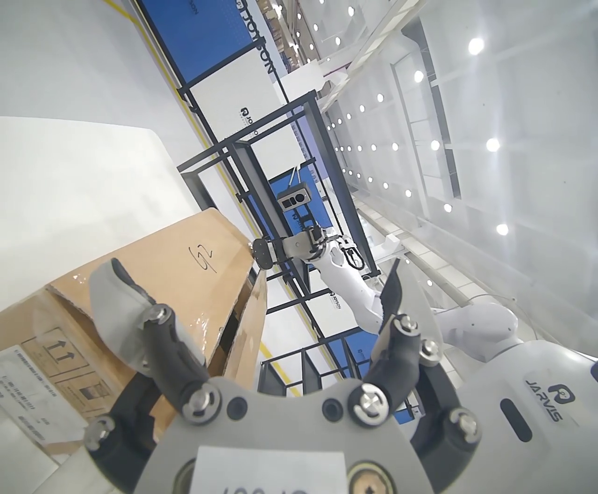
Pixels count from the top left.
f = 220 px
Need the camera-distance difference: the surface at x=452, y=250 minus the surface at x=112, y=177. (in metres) 4.49 m.
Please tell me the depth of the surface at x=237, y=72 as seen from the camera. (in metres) 2.44 m.
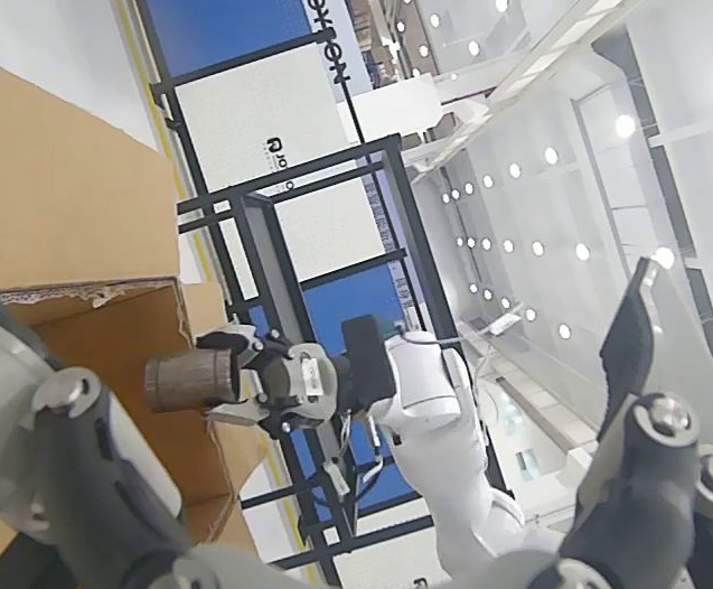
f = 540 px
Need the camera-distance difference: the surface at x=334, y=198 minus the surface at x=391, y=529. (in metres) 2.09 m.
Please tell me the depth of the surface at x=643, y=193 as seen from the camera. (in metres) 5.05 m.
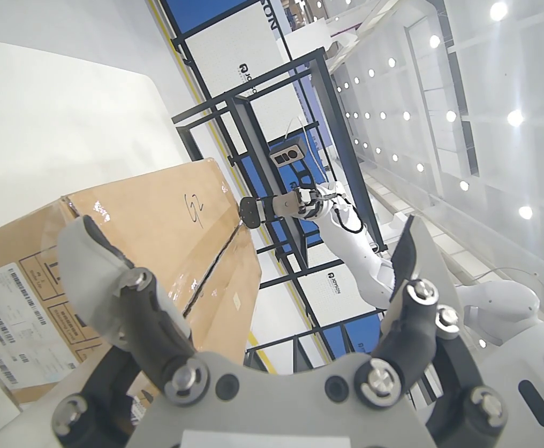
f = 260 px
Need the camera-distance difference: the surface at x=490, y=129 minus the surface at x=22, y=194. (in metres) 3.60 m.
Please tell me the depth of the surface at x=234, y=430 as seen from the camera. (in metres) 0.05 m.
